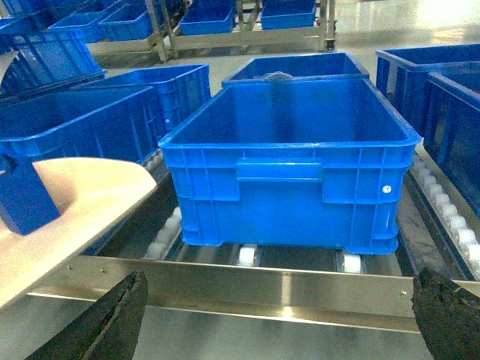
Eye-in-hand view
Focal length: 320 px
The white rollers at (x=246, y=255) — left of the gripper or not? Write 1 for yes and 0 for no.
1
Where does the tray at (x=73, y=211) sit laterally compared with the fingertips? No need to be exact.
21 cm left, approximately.
Approach-axis distance from fingertips to the white rollers at (x=246, y=255), please. No need to be exact.
About 28 cm, forward only.
Ignoring left-right and up-down, how far ahead of the fingers along the tool axis is the tray at (x=73, y=211)? No need to be exact.
22 cm from the fingertips.
